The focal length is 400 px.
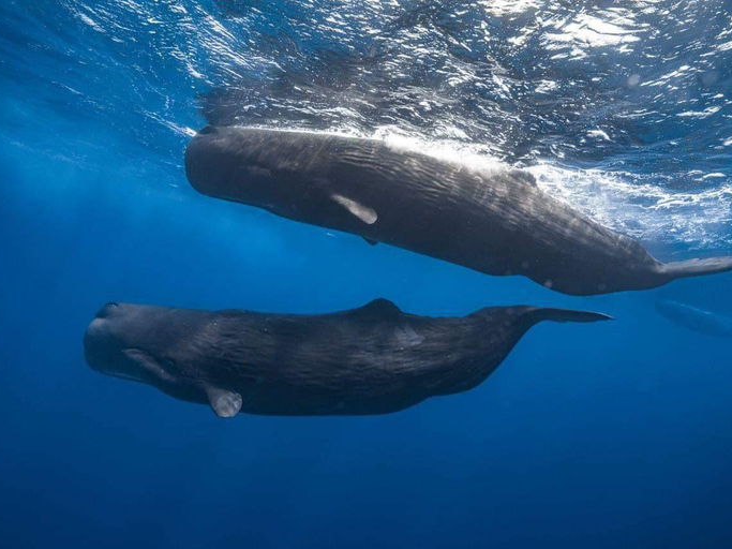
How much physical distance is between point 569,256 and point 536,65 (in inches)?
172

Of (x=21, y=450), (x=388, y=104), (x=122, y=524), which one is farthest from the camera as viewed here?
(x=21, y=450)

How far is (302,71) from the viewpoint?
365 inches

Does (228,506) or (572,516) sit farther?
(572,516)

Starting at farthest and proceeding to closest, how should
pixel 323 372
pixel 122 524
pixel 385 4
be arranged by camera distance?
pixel 122 524, pixel 385 4, pixel 323 372

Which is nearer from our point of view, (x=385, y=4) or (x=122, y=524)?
(x=385, y=4)

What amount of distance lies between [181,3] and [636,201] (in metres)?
14.8

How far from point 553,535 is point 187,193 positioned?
1798 inches

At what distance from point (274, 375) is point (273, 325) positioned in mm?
582

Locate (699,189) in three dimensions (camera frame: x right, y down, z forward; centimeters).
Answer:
(1028, -262, 1201)

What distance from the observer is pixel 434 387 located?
13.4 feet

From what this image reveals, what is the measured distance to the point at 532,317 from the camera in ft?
14.7

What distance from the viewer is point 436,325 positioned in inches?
171

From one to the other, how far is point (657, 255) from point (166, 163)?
28697 mm

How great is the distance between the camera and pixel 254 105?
38.3 ft

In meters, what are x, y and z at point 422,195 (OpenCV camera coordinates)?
(0.63, -0.87, 4.41)

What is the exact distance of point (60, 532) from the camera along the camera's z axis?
91.4 feet

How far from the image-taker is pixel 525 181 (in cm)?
516

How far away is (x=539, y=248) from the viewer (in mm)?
4558

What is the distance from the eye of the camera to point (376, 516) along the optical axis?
35.9 m

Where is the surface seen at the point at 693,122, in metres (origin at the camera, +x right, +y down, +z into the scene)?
(6.94, -3.20, 8.24)

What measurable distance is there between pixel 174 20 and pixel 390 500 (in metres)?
39.7

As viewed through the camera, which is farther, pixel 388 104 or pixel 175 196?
pixel 175 196
